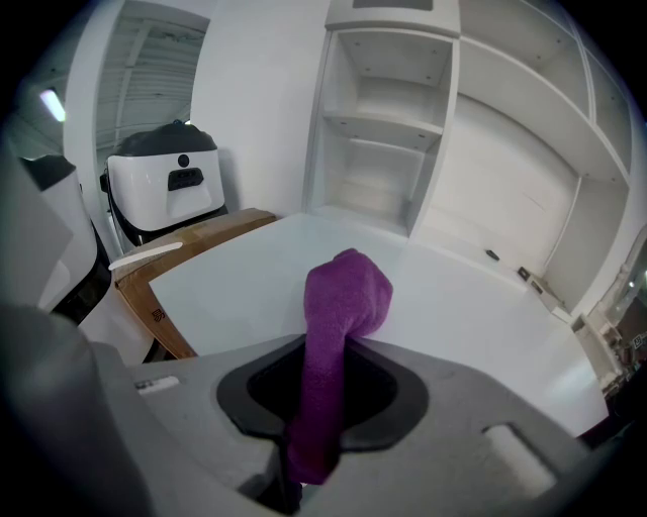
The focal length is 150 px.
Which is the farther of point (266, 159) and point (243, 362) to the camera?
point (266, 159)

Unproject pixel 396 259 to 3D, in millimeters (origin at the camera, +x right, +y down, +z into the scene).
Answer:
(126, -3, 260)

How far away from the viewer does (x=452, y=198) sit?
0.411m

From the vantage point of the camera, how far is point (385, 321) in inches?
5.71

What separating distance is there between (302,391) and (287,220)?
317 millimetres

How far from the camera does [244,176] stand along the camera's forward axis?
726 millimetres

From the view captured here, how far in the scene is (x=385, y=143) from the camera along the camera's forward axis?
0.403m

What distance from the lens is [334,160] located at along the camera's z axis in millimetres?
397

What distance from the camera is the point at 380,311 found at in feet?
0.392

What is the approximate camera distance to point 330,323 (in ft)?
0.314

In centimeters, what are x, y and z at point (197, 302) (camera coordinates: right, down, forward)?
(-13.1, 4.3, 12.6)

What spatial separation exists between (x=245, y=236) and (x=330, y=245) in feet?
0.490

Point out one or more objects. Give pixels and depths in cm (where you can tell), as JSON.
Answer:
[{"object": "white-and-black machine", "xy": [167, 186]}, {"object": "white tabletop", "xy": [464, 302], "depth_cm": 18.3}, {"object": "cardboard box", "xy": [167, 266]}, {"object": "purple cloth", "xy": [348, 296], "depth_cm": 10.4}]

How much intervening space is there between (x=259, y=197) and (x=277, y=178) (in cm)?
16.9

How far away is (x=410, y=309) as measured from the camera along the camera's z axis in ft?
0.534

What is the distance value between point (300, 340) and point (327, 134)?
1.378 ft

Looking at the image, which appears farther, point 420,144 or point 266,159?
point 266,159

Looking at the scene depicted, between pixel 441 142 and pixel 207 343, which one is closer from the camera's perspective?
pixel 207 343
